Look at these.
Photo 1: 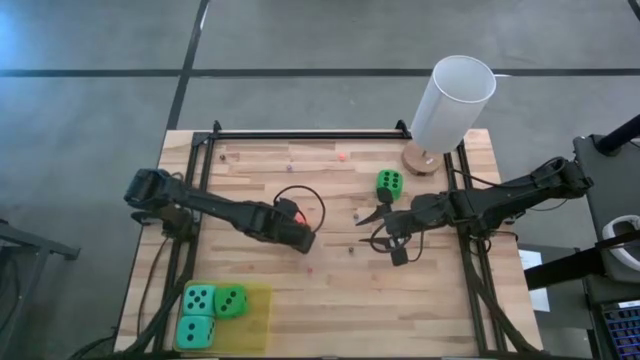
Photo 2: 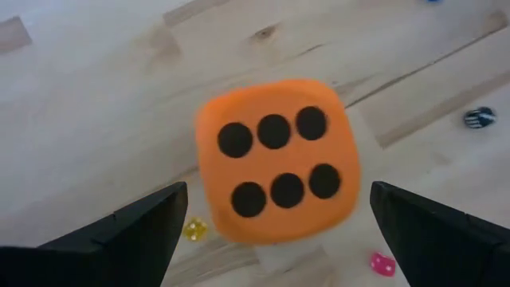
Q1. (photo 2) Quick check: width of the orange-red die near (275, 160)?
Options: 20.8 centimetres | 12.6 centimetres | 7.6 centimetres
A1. 7.6 centimetres

